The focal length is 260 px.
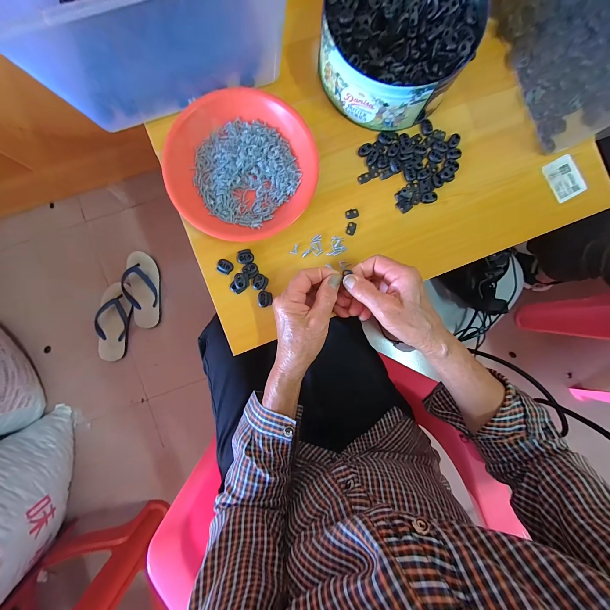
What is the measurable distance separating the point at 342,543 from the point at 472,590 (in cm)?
9.7

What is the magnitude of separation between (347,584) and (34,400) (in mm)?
959

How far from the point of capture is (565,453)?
0.293 metres

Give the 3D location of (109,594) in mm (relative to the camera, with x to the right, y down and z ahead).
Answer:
(-422, 624, 569)

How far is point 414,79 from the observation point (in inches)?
12.25

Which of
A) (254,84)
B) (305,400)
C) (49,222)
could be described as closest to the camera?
(254,84)

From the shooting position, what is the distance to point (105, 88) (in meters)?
0.320

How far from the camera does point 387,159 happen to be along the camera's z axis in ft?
1.207

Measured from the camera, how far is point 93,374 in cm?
79.9

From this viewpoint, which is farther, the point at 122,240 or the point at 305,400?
the point at 122,240

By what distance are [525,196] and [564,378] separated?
33.20 inches

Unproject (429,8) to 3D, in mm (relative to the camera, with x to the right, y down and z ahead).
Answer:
(152, -363, 323)

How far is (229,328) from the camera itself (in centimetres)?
36.0

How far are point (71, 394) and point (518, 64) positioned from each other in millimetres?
1251

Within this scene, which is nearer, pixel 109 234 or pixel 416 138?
pixel 416 138

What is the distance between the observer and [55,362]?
2.612 ft

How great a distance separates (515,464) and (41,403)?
3.629 feet

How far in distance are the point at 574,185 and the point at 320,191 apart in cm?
36.9

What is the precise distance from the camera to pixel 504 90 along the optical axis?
1.253ft

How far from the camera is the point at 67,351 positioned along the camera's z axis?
0.794 m

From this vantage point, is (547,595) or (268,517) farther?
(268,517)

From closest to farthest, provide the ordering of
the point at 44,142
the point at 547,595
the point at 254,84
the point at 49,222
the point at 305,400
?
the point at 547,595 → the point at 254,84 → the point at 305,400 → the point at 44,142 → the point at 49,222

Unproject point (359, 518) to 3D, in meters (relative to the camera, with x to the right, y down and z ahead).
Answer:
(0.047, 0.184, 0.228)
